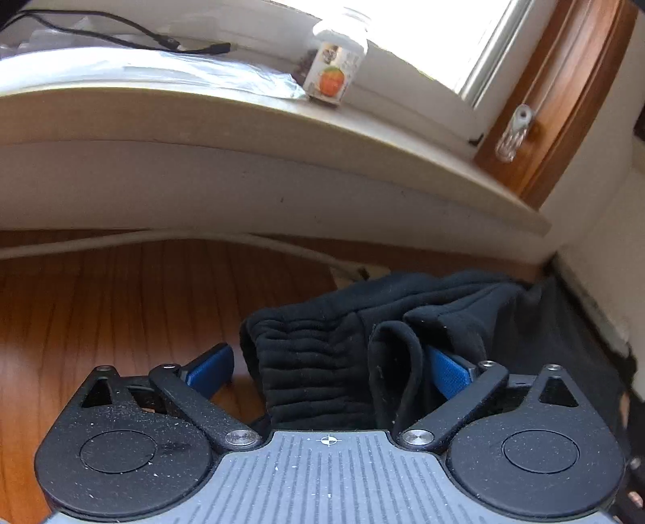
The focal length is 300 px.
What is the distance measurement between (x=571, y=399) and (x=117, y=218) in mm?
260

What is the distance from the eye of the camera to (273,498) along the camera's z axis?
0.043 m

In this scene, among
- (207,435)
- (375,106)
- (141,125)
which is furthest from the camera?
(375,106)

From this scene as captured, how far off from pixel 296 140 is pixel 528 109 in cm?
35.4

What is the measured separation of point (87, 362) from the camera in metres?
0.115

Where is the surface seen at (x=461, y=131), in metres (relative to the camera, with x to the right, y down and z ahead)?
(0.184, -0.201, 0.356)

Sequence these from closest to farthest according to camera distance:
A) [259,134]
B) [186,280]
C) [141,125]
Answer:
[141,125] → [259,134] → [186,280]

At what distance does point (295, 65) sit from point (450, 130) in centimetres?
23.4

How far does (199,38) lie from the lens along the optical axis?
0.555 ft

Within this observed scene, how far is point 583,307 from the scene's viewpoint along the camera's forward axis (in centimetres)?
51.0

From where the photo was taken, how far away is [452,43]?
276 millimetres

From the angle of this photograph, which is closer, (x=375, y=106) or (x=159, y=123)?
(x=159, y=123)

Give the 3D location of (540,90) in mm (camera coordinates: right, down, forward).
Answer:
(301, -265, 288)

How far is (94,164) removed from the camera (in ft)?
0.453

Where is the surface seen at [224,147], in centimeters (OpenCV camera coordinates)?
(-5.5, -6.7, 14.1)

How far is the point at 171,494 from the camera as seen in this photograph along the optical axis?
0.130 ft

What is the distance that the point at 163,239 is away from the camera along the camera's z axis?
19.0cm

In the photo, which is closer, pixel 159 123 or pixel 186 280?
pixel 159 123

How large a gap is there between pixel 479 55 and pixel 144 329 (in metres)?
0.479

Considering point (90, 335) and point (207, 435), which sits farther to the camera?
point (90, 335)

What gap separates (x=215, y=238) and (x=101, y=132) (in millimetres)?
119

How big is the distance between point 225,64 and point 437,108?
26.6cm

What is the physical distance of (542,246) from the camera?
0.544 meters
